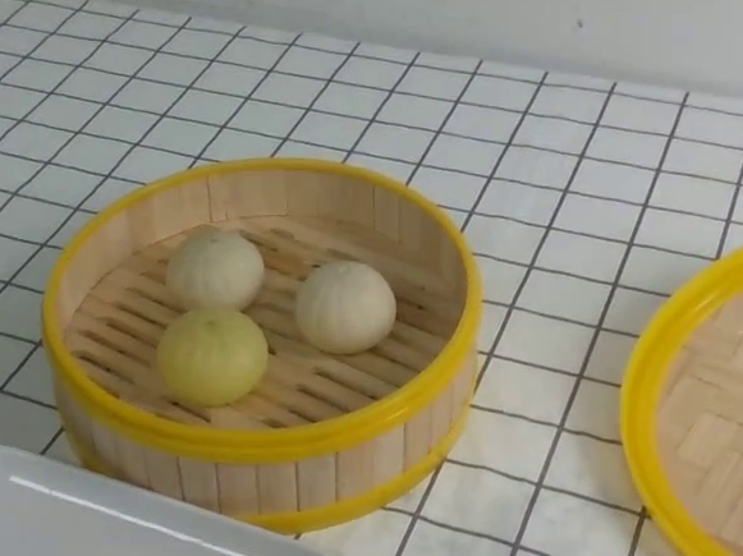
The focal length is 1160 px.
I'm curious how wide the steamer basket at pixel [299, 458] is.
22.8 cm

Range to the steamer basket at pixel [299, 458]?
51.6 cm

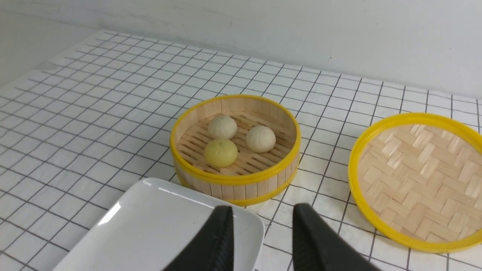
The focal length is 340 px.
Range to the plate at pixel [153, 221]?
52.3 cm

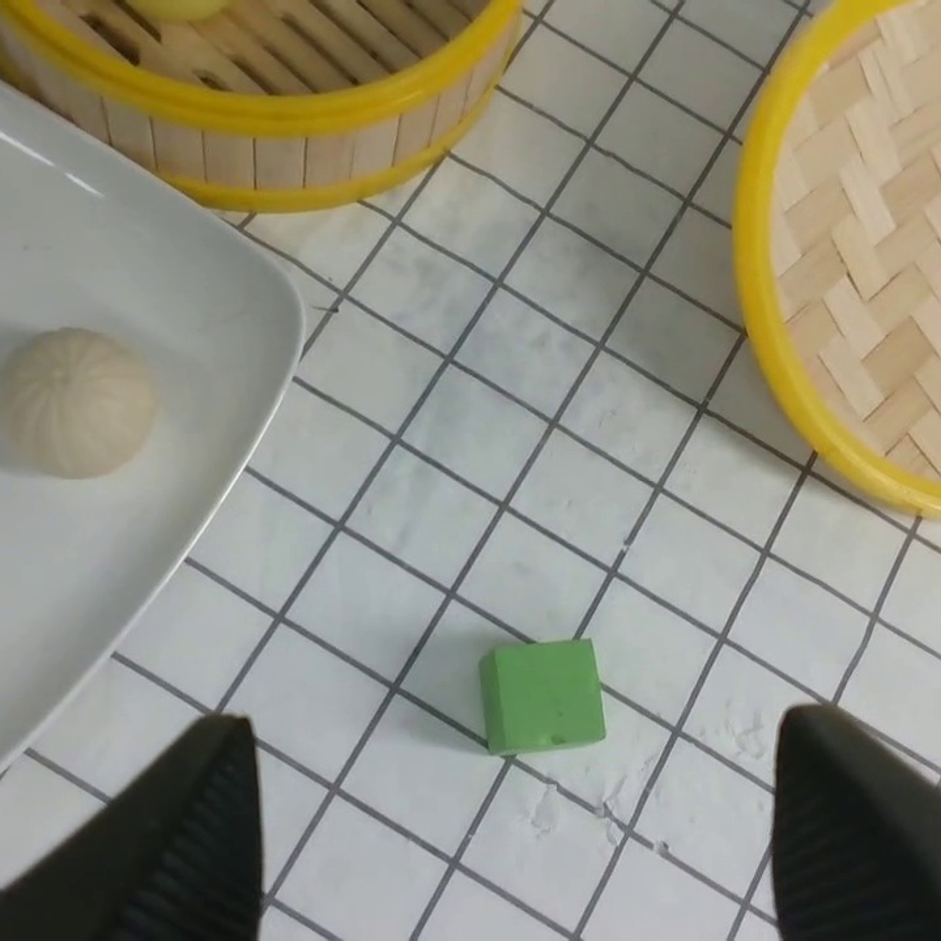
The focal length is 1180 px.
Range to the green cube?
39.1 cm

